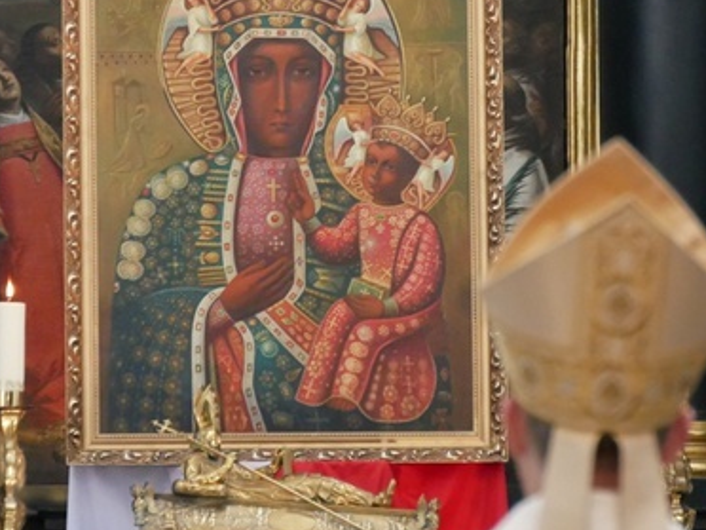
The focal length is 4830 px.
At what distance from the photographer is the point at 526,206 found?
1761 centimetres

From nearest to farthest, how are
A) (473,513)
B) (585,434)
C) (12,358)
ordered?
(585,434)
(12,358)
(473,513)

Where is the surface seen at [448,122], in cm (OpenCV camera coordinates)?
(32, -47, 1601)

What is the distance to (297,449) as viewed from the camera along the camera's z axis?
51.7 feet

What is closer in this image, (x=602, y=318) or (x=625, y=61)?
(x=602, y=318)

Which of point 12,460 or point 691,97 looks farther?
point 691,97

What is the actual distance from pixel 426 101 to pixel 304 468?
128cm

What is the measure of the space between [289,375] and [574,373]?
998 centimetres

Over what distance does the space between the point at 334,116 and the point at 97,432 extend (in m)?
1.47

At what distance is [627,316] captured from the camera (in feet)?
20.3

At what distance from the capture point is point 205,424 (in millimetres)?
14689

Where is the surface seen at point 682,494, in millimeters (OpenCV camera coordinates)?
(984, 686, 14466)

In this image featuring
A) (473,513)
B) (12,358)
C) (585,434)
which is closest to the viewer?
(585,434)

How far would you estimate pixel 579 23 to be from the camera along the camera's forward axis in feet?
57.1

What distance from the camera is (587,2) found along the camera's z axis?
1739cm

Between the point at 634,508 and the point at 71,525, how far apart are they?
986 cm

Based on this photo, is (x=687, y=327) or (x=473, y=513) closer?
(x=687, y=327)

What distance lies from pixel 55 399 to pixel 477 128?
241 cm

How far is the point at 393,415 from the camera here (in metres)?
15.9

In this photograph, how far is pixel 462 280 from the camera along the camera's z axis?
1615cm

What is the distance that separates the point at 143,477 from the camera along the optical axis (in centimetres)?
1584

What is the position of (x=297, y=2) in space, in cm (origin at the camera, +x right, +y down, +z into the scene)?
(-19, -87, 1608)

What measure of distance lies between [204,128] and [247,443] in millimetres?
1149
